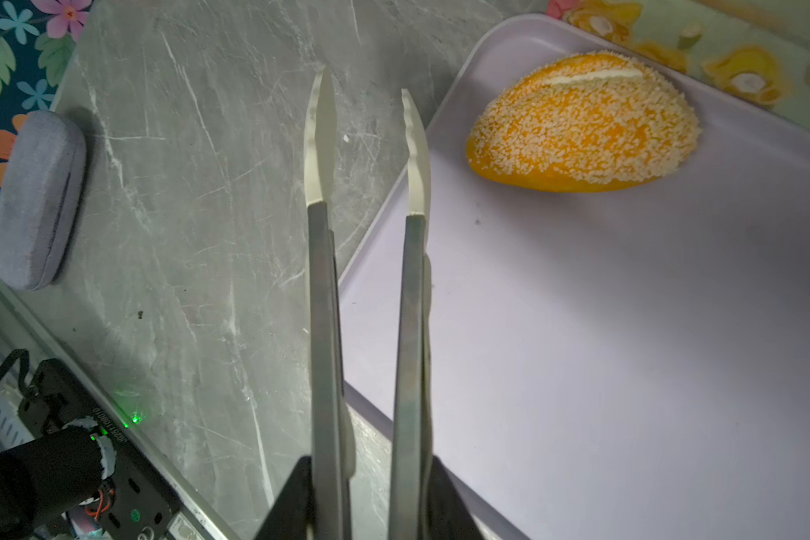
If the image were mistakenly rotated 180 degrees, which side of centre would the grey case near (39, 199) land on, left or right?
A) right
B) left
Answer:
A)
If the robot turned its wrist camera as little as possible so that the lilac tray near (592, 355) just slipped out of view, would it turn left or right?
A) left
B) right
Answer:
A)
